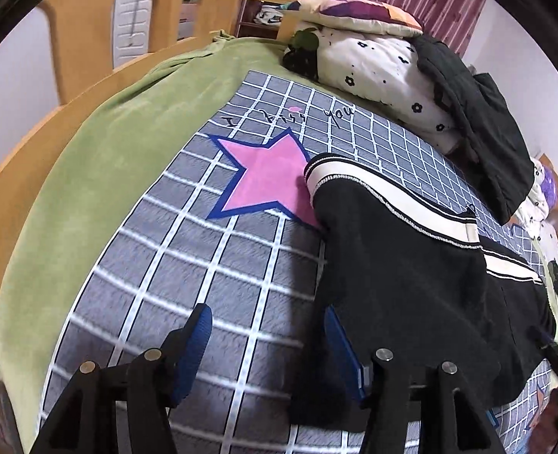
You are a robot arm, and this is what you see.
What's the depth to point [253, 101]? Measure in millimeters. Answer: 355 millimeters
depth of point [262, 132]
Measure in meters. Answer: 0.300 meters
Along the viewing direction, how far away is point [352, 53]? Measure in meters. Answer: 0.417 meters
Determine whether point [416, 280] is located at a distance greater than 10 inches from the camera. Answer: no
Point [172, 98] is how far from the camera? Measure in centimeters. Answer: 31.0 centimeters
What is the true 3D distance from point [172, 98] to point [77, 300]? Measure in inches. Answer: 12.8 inches
